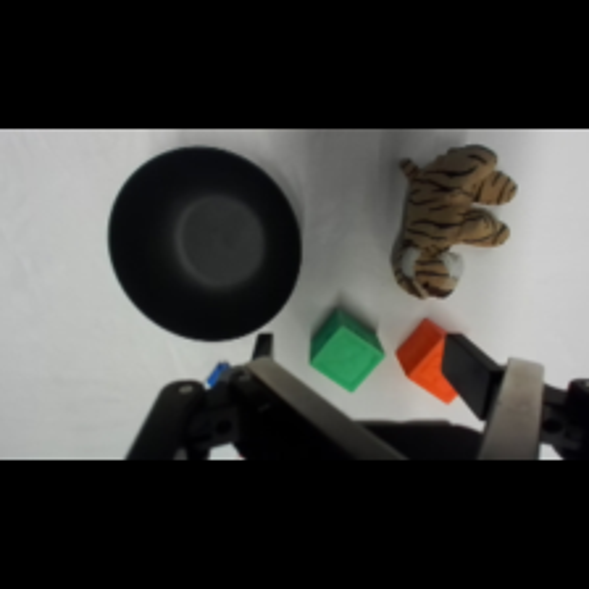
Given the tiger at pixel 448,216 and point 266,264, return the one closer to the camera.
The tiger at pixel 448,216.
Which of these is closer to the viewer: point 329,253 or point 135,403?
Point 329,253.
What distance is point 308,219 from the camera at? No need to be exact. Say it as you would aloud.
Thirty-three centimetres.
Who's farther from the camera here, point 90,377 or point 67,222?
Point 90,377.
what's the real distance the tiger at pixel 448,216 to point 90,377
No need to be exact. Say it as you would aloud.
Forty-four centimetres.
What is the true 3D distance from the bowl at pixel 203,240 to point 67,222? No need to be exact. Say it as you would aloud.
Fifteen centimetres.
